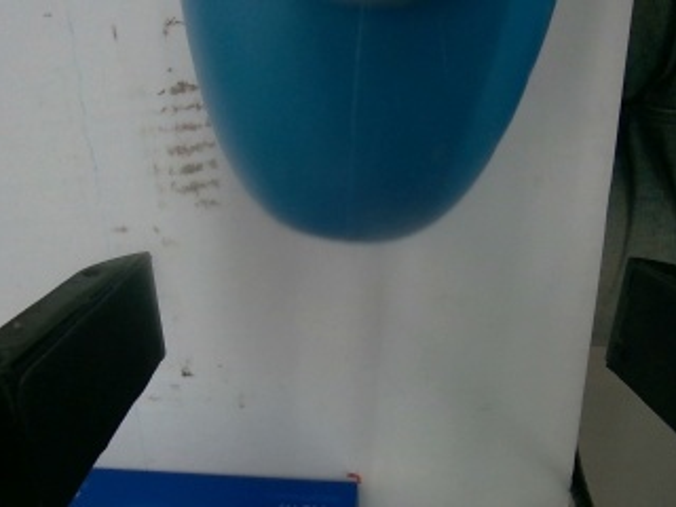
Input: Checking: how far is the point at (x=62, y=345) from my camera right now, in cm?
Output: about 6.5 centimeters
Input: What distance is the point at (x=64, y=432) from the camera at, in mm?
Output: about 65 millimeters
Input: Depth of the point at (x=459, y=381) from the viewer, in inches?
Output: about 11.5 inches
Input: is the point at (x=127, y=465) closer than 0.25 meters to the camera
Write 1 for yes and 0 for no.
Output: 0
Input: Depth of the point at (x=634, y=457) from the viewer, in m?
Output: about 1.012 meters
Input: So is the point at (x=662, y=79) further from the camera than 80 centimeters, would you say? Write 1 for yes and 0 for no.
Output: 0
